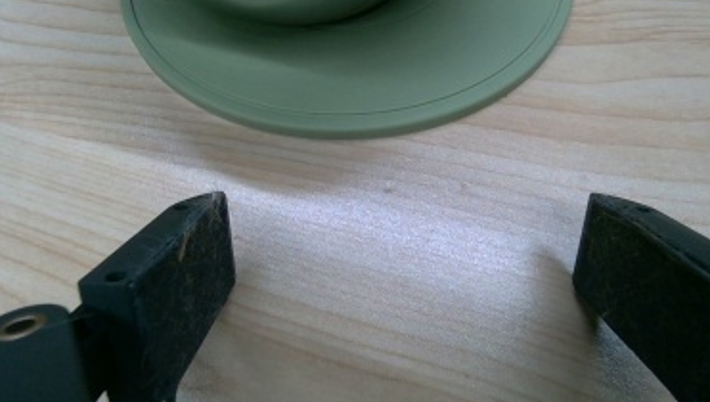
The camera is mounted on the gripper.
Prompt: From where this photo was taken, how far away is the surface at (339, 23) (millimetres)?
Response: approx. 132 mm

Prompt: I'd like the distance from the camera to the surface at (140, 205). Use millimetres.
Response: approx. 111 mm

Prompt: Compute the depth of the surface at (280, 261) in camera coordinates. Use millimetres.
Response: approx. 103 mm

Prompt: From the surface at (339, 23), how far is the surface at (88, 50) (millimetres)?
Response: approx. 83 mm

